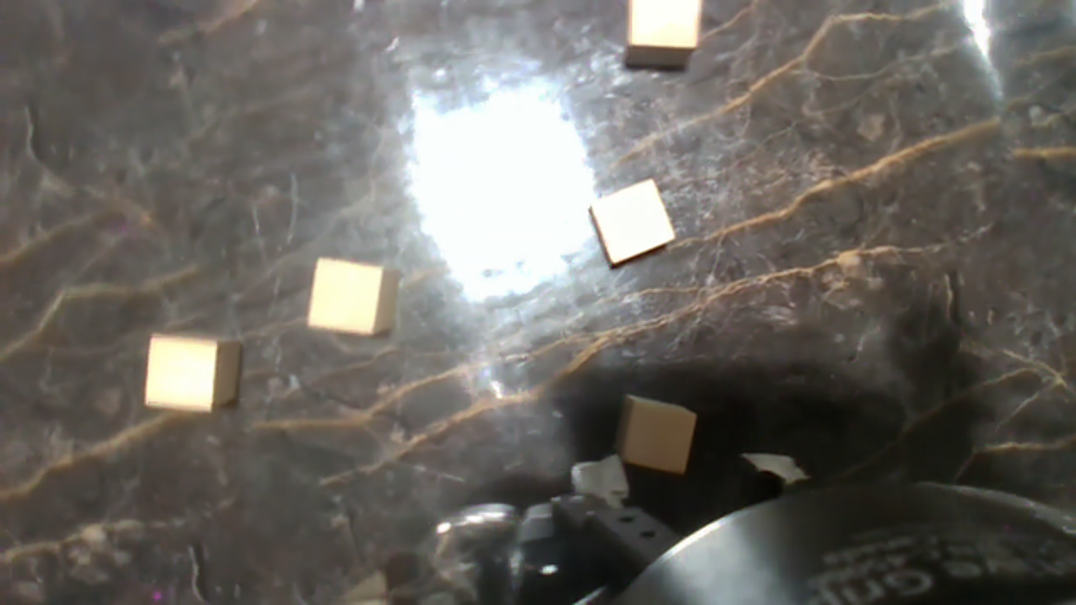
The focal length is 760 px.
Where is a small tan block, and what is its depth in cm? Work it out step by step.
Location: (656, 434)
Opposite edges: (619, 427), (691, 441)
Apparent size = √((691 − 619)² + (441 − 427)²) = 73 px
Real size ≈ 2.2 cm
Depth = focal length × real size ÷ apparent size = 760 × 2.2 ÷ 73 = 22.9 cm
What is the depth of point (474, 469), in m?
0.25
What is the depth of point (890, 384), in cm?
24.6
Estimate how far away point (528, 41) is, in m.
0.24
